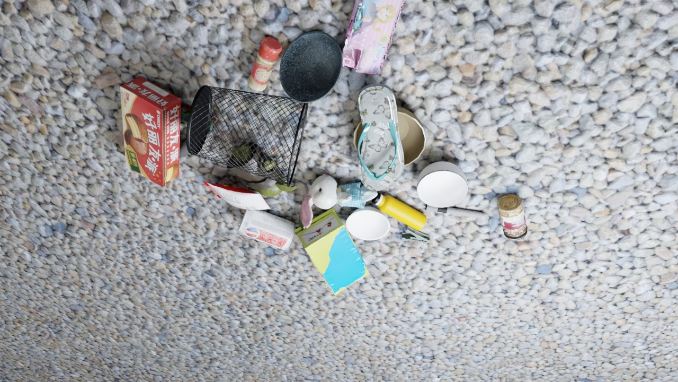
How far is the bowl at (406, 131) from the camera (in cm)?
103.6
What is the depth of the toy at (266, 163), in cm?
113.5
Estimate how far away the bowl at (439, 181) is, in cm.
110.2
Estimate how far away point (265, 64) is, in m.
0.941
